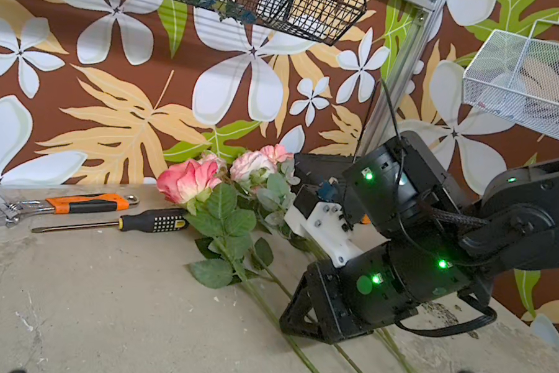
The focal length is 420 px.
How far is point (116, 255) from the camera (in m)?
0.486
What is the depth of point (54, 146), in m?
0.583
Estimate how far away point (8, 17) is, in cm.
48.5
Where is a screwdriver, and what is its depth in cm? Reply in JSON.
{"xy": [162, 219], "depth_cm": 54.0}
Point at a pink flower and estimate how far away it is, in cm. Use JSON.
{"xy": [187, 183], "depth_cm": 56.8}
